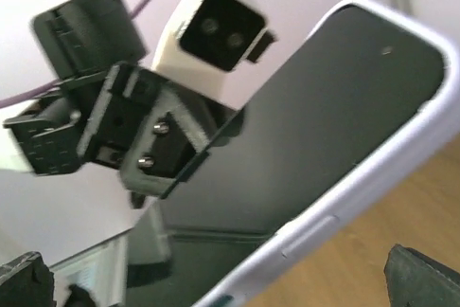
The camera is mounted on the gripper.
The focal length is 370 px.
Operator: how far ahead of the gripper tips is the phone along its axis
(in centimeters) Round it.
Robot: around 2 cm
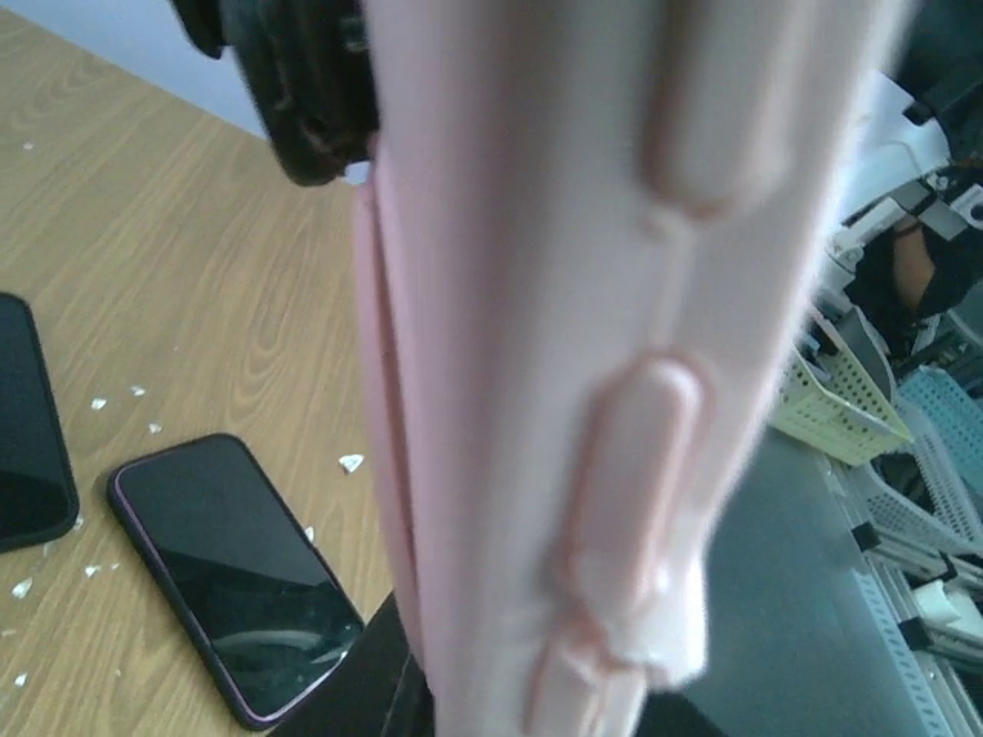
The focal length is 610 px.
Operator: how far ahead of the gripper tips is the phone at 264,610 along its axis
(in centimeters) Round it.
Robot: around 15 cm
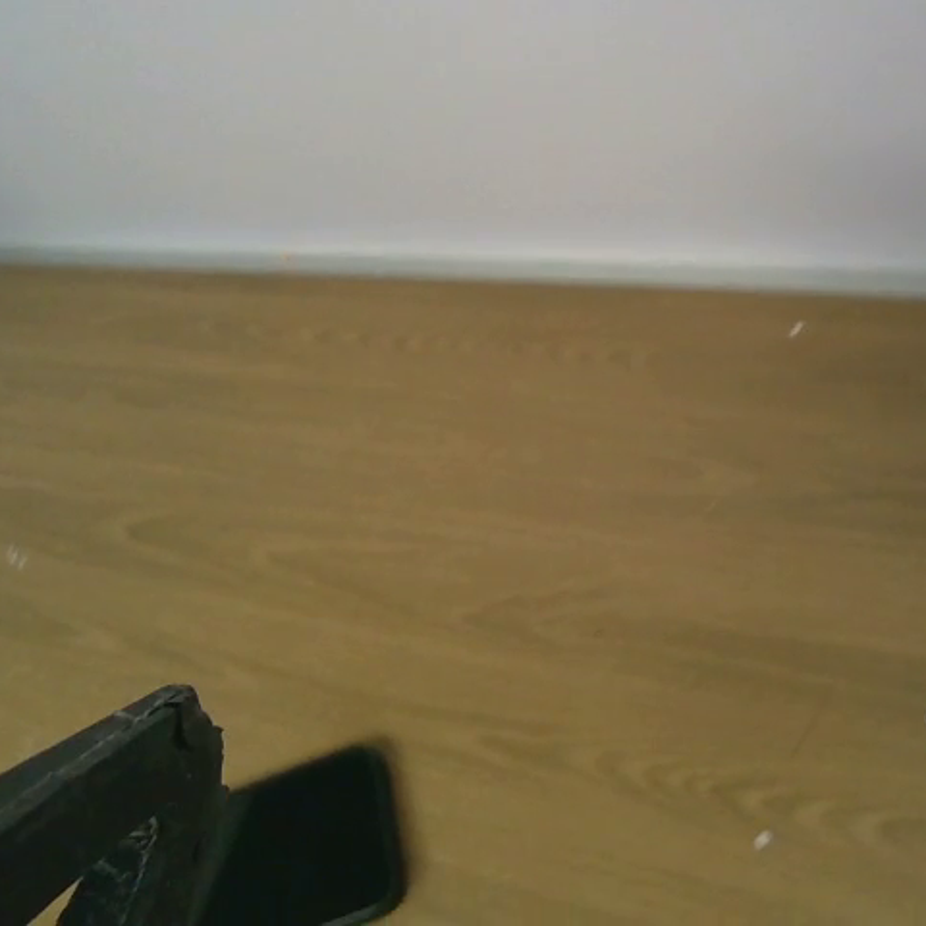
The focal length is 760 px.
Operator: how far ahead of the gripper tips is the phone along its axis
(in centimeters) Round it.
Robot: around 15 cm
